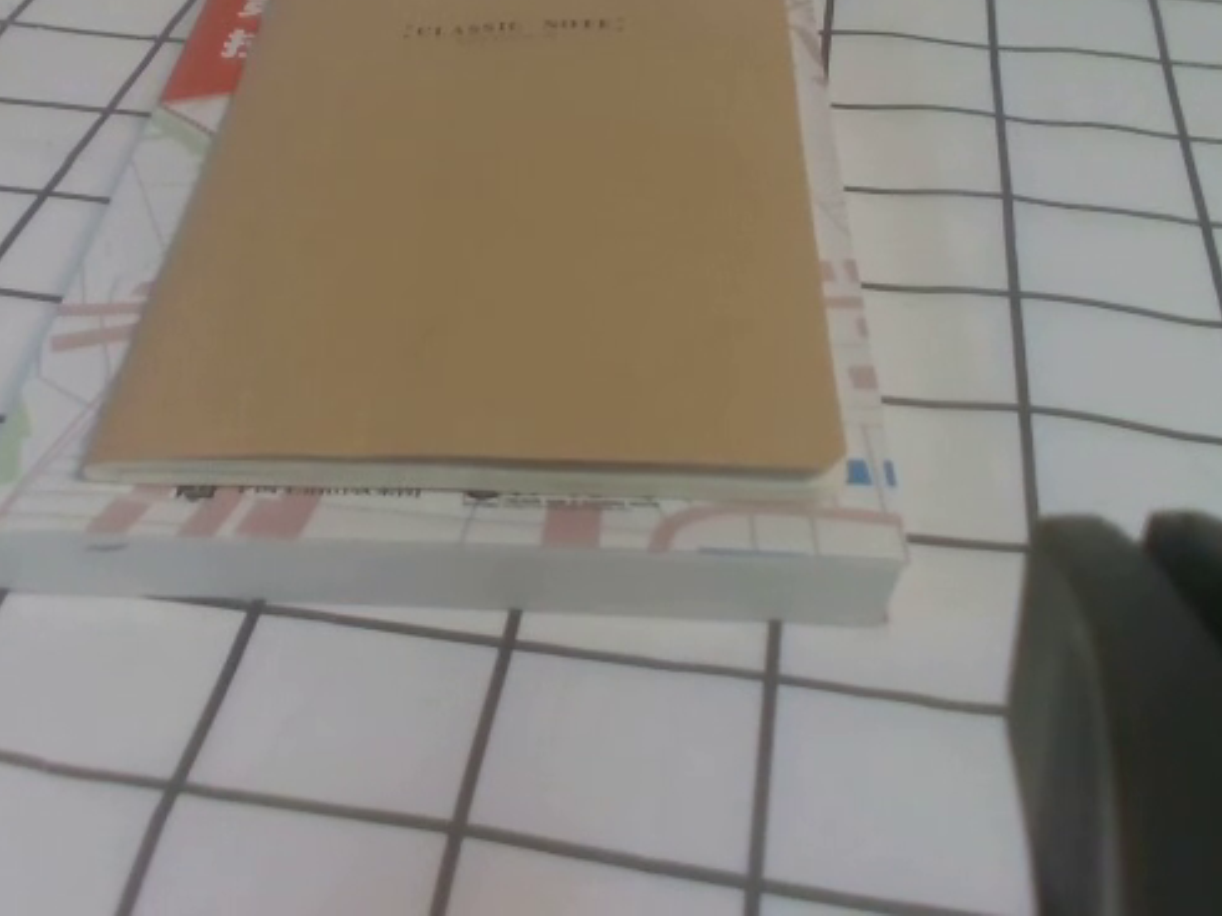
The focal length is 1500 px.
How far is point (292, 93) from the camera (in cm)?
38.9
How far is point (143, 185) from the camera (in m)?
0.368
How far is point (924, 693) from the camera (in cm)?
27.3
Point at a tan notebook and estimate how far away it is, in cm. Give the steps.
Location: (494, 245)
Edge pixels: (185, 216), (810, 216)
Span in pixels = 810 - 185 = 625 px
True span ≈ 14.3 cm
Depth = focal length · true span / span in pixels = 1500 · 14.3 / 625 = 34.3 cm
